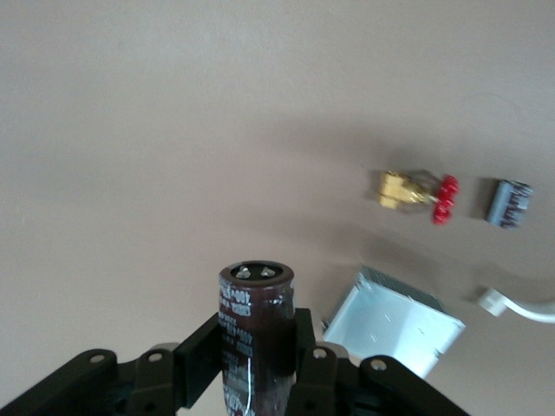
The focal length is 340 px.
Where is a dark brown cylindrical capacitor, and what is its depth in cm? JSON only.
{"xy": [257, 309], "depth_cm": 12.1}
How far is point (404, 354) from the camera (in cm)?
39.7
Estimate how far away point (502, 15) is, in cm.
30.9
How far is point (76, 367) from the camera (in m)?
0.107
